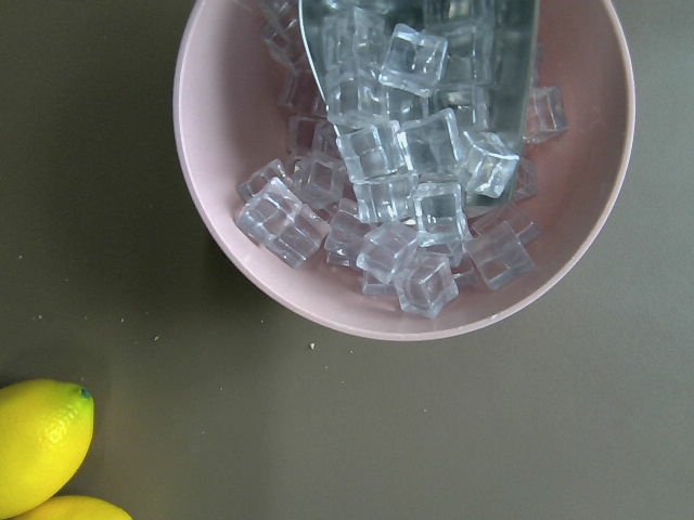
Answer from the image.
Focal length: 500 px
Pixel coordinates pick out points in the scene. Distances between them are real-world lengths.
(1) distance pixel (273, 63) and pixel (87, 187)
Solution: Straight line: 0.142 m.
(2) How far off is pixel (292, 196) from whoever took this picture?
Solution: 0.253 m or so.
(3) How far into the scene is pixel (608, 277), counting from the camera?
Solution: Pixel (608, 277) sits about 0.326 m away.
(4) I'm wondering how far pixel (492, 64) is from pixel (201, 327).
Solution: I'd say 0.227 m.
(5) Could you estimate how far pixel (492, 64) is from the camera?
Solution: It's about 0.225 m away.
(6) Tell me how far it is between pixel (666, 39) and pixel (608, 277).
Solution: Close to 0.156 m.
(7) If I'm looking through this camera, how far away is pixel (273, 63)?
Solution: Approximately 0.280 m.
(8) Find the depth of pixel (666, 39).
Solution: Maybe 0.317 m.
